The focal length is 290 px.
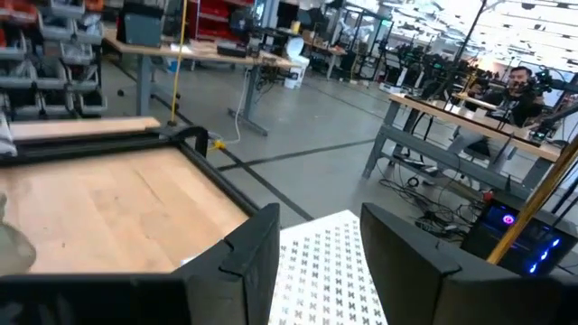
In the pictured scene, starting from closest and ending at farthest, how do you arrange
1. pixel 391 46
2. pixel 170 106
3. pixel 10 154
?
pixel 10 154 < pixel 170 106 < pixel 391 46

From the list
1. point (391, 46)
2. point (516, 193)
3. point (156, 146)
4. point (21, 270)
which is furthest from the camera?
point (391, 46)

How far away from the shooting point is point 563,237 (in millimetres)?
1735

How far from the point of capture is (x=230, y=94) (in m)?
4.151

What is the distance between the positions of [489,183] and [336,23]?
4265 mm

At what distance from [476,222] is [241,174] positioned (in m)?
1.743

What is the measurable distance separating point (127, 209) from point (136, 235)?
6.5 centimetres

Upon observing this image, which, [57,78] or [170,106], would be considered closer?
[57,78]

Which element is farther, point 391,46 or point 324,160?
point 391,46

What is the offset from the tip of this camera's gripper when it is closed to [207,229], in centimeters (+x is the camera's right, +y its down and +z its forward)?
(-14.7, 8.9, 37.4)

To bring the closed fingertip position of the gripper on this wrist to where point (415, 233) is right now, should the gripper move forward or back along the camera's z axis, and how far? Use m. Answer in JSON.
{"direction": "back", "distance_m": 0.031}

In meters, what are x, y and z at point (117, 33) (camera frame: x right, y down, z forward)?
(-1.141, -0.865, 1.924)

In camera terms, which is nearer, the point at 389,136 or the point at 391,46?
the point at 389,136

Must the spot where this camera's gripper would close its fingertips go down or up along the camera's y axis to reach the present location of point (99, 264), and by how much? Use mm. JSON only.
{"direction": "down", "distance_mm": 111}

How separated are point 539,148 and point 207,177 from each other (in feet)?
7.134

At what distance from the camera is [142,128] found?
2.322ft

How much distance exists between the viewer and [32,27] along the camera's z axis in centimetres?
162.7

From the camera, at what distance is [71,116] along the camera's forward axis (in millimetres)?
1923

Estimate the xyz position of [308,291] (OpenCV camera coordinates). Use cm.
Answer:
(1.6, 10.9, 25.2)

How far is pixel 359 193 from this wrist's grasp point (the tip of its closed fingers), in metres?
2.485

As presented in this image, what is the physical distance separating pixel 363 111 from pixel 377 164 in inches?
84.69

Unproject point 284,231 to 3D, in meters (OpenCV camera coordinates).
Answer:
(-0.006, 0.072, 0.313)

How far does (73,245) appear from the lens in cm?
39.3

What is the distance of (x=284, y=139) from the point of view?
3160 millimetres

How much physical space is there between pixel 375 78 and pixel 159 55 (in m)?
4.425

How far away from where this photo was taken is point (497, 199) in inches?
75.99

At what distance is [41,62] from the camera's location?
1.734m
